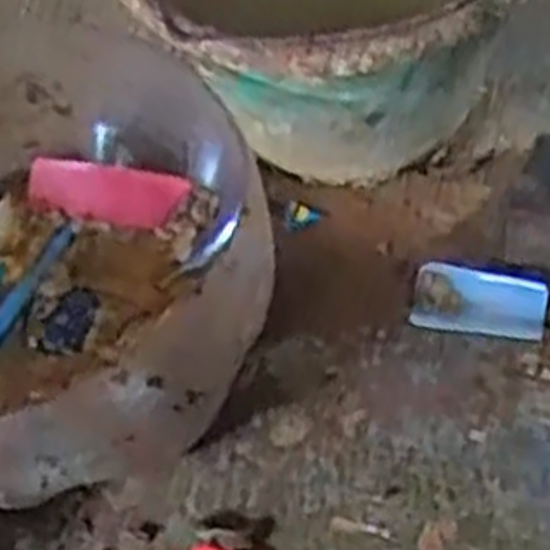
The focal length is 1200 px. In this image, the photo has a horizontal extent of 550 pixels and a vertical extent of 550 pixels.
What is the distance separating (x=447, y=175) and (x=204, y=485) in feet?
0.800

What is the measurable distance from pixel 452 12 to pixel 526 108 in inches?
7.82

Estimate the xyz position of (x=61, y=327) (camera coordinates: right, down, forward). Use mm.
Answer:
(-119, 30, 681)

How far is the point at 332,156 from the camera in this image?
0.713 metres

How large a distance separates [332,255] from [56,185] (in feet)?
0.555

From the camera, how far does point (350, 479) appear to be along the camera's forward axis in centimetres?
63.1

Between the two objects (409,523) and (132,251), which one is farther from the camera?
(132,251)

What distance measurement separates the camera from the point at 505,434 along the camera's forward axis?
635 millimetres

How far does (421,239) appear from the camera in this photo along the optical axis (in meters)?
0.719

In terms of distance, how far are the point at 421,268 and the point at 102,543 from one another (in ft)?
0.764

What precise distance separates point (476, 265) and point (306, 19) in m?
0.206

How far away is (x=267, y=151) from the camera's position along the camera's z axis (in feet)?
2.396

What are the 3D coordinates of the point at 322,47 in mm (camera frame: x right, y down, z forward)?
(23, -109, 579)

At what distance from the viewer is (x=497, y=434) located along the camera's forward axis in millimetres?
636

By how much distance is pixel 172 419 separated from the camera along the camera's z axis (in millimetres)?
569

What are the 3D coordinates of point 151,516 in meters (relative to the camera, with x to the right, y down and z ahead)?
(-0.065, 0.128, 0.635)

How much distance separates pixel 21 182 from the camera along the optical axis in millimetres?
731

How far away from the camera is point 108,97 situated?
2.334ft

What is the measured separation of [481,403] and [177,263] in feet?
0.622
